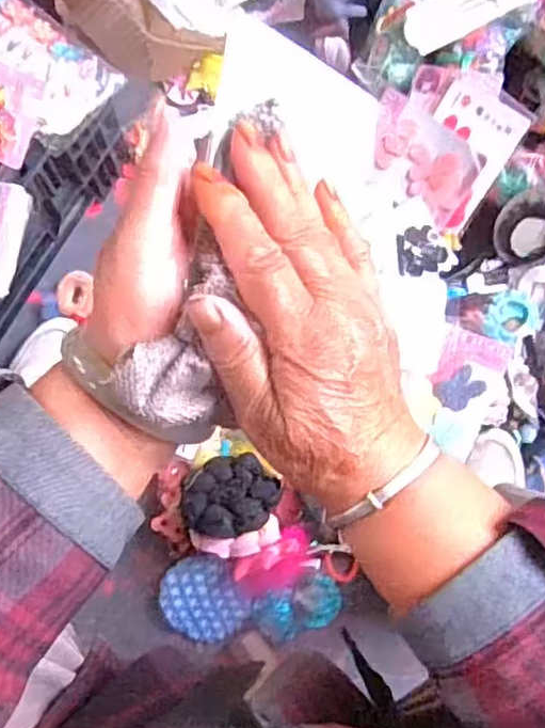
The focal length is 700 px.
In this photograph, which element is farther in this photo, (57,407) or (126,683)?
(126,683)

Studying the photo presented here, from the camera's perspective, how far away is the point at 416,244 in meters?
0.788

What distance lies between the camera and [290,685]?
373 mm

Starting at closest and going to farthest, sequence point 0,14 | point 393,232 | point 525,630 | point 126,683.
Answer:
point 525,630
point 126,683
point 0,14
point 393,232

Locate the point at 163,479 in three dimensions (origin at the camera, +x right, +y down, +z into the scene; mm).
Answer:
(-117, 127, 752)

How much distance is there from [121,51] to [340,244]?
20.28 inches

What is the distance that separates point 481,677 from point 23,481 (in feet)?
0.650

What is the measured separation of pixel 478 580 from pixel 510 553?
0.018m

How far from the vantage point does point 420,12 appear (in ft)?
2.595

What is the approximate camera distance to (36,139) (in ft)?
2.126

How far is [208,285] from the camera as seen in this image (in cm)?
27.2

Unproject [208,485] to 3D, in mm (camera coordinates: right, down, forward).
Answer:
(-66, 127, 717)

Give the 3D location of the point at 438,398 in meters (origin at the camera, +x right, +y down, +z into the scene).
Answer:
(0.176, 0.038, 0.724)

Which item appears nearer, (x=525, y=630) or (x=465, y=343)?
(x=525, y=630)

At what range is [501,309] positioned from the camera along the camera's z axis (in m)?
0.801

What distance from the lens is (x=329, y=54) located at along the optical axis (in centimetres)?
84.9

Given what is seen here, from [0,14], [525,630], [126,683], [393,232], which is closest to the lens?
[525,630]

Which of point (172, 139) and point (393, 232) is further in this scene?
point (393, 232)

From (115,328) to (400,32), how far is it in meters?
0.663

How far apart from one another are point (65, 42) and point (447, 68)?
1.331ft

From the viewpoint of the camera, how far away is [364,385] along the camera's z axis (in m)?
0.279

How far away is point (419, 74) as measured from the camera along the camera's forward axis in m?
0.804

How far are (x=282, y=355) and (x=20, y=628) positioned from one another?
0.156 meters
